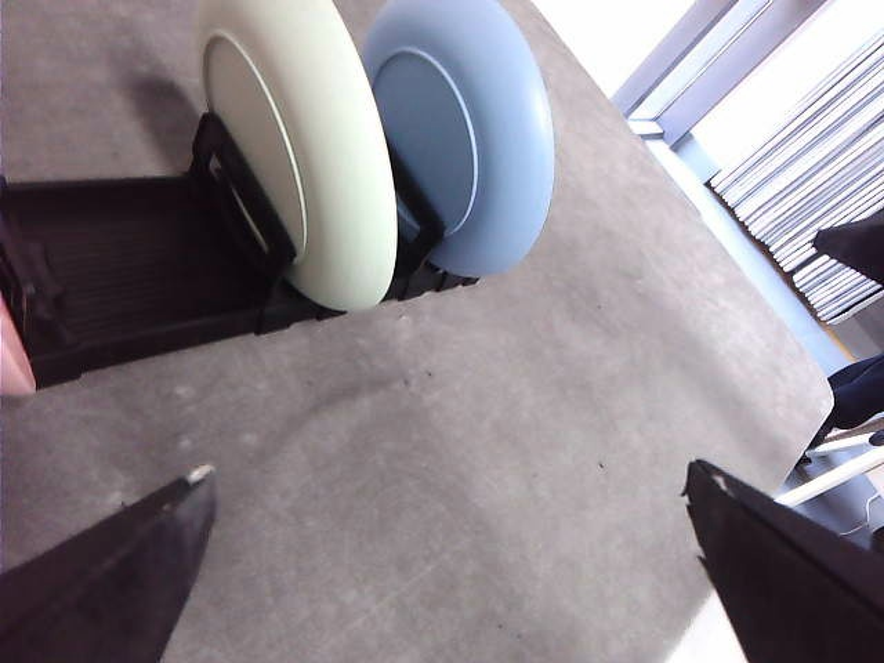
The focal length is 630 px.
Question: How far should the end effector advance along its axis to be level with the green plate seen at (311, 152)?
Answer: 18.6 cm

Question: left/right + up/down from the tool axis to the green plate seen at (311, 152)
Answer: left 6.4 cm and up 4.8 cm

